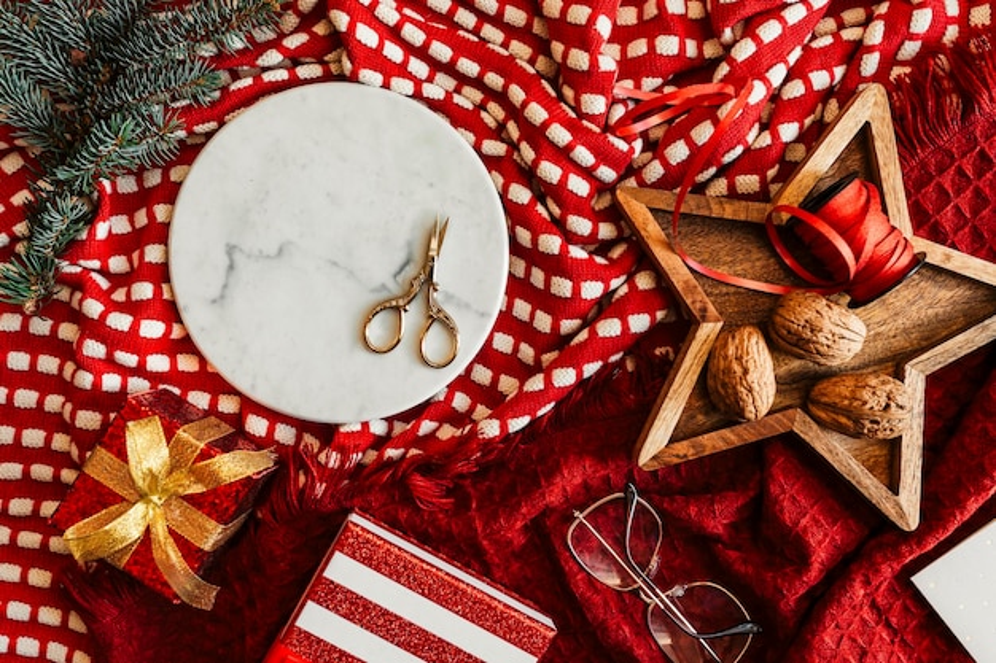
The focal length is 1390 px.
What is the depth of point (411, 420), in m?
0.858
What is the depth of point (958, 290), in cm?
82.1
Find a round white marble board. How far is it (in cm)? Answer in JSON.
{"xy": [331, 248], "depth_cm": 83.4}
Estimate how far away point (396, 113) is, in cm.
83.3
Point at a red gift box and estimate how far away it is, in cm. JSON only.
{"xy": [166, 495], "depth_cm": 80.9}
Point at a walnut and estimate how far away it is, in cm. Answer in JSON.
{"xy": [861, 404], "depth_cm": 79.6}
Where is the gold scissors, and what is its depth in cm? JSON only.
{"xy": [431, 307], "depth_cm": 82.6}
